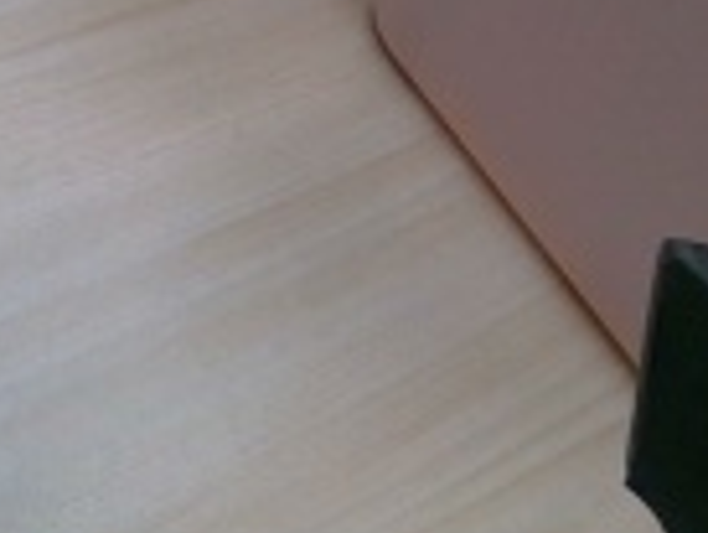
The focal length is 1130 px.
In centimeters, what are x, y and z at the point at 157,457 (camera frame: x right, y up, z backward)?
(-3.5, -3.4, -19.6)

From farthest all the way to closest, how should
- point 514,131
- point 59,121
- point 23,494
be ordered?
1. point 514,131
2. point 59,121
3. point 23,494

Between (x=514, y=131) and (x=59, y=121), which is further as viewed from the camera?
(x=514, y=131)

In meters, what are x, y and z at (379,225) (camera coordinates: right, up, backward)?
(0.004, 0.009, -0.245)

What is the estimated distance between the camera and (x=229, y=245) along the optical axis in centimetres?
22.3

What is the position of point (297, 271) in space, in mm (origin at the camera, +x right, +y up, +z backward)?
(-12, -1, -228)

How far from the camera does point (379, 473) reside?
21.8 centimetres

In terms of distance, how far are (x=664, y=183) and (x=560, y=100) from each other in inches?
1.02

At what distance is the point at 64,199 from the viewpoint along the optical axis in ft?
0.684

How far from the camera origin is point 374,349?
230 millimetres

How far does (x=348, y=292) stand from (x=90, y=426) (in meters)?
0.064

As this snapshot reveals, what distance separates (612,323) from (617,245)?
1.9 cm

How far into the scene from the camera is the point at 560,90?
0.785ft

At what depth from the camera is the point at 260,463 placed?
20.6 centimetres

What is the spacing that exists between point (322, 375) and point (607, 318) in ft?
0.229

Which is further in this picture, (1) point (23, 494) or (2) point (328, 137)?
(2) point (328, 137)

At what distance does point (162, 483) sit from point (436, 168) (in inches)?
4.06

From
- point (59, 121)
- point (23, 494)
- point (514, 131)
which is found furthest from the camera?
point (514, 131)

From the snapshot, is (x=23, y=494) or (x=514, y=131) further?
(x=514, y=131)

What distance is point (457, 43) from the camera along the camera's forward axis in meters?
0.251

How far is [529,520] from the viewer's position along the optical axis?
23.1cm

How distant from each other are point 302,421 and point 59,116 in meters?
0.076

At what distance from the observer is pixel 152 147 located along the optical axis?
22.4cm
